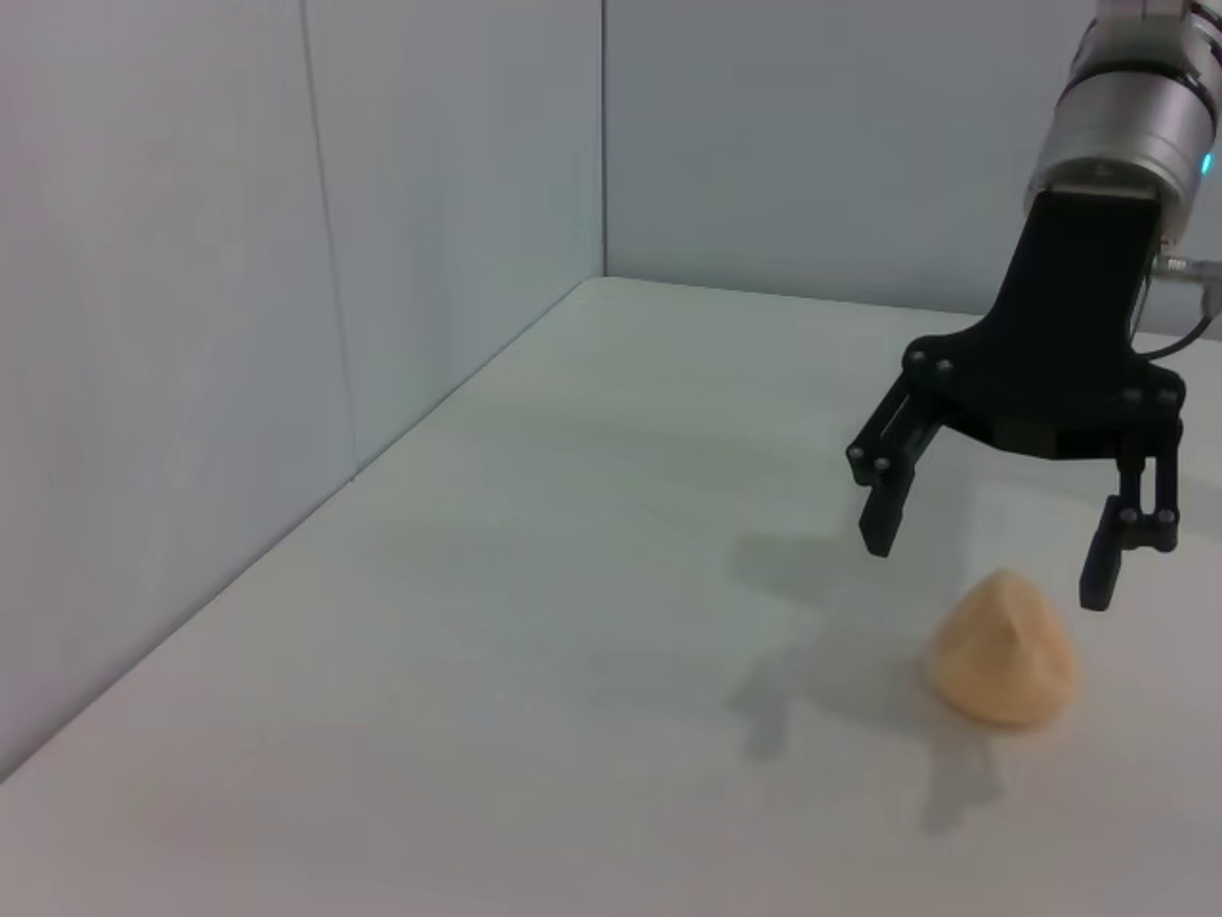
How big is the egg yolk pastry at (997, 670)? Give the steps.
Real size ≈ 5.4 cm
Edge pixels: (961, 712), (1053, 608)
Size in the image = √((1053 − 961)² + (712 − 608)²) = 139 px
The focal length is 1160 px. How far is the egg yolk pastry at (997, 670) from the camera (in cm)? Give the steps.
Distance from the camera = focal length × real size ÷ size in the image = 1160 × 5.4 ÷ 139 = 45.1 cm
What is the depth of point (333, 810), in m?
0.418
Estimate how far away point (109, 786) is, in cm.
43.0
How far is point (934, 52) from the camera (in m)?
0.792
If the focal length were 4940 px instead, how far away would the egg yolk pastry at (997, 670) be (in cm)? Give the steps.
Distance from the camera = focal length × real size ÷ size in the image = 4940 × 5.4 ÷ 139 = 191.9 cm
